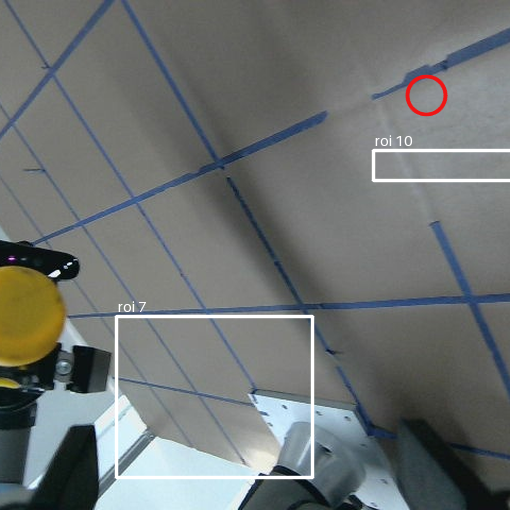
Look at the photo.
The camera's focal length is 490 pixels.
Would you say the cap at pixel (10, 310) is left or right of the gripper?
The answer is left.
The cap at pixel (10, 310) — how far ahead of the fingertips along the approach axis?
0.103 m in the pointing direction.
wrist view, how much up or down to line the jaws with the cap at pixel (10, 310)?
The cap at pixel (10, 310) is 0.017 m up.
